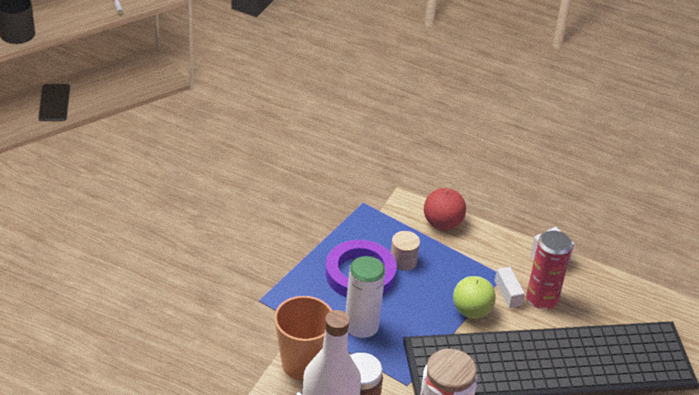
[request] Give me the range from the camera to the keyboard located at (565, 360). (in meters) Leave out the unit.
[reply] 2.02
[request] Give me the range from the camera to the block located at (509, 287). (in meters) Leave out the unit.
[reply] 2.11
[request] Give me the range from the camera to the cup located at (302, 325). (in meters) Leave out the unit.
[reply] 2.00
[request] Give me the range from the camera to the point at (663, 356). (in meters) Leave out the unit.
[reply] 2.04
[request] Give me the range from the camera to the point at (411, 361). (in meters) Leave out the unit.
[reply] 2.00
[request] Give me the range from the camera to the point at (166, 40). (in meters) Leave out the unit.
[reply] 3.77
